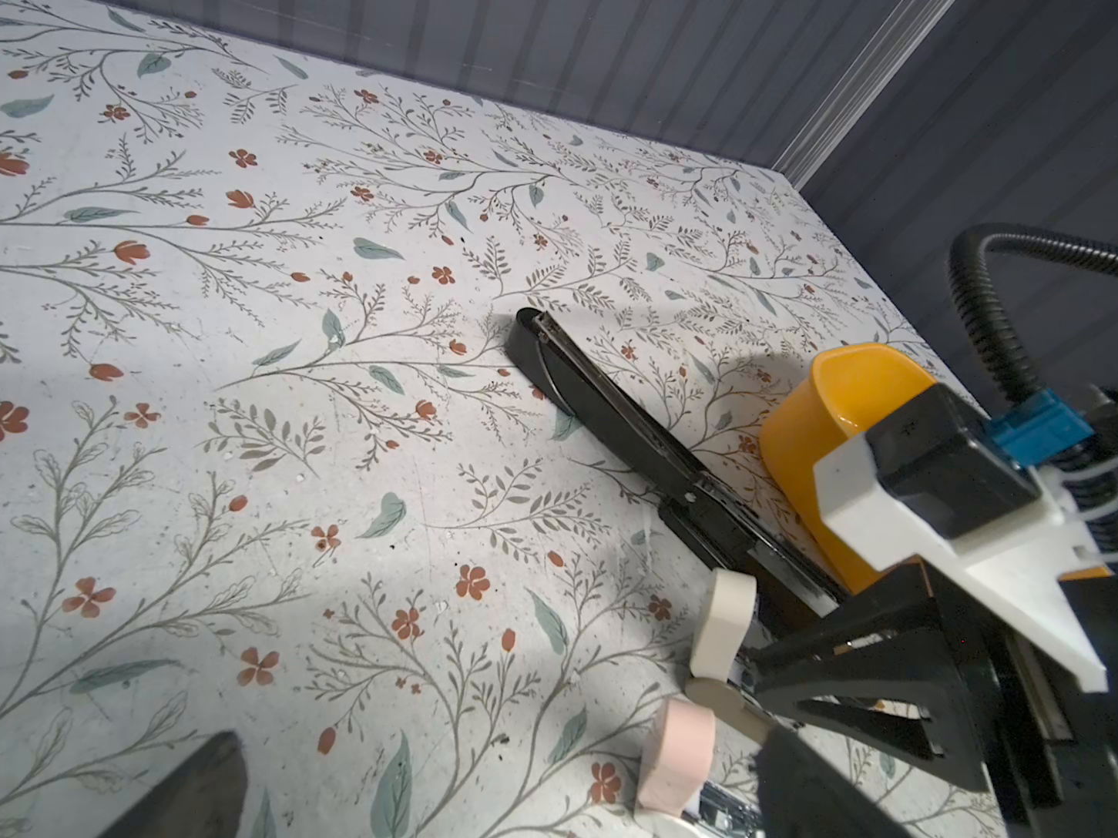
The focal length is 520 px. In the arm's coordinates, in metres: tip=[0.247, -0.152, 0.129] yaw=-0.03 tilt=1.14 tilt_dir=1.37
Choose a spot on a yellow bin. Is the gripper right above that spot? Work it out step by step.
Yellow bin: at (861, 380)
Spot straight below the gripper: (380, 819)
Gap right in the image ≈ 0.329 m
Gap up in the image ≈ 0.270 m
Image right, in the arm's axes = (cos(yaw), sin(yaw)) = (cos(-0.03), sin(-0.03)) = (1.000, -0.030)
Image up, in the arm's axes = (-sin(yaw), cos(yaw)) = (0.030, 1.000)
Move = gap right × image right + gap up × image up = 0.329 × (1.000, -0.030) + 0.270 × (0.030, 1.000) = (0.337, 0.260) m
Goal = tip + move = (0.247, -0.152) + (0.337, 0.260) = (0.584, 0.108) m
Distance to move = √(0.337² + 0.260²) = 0.426 m
Lined up (within 0.02 m)? 0.426 ≥ 0.02, so no
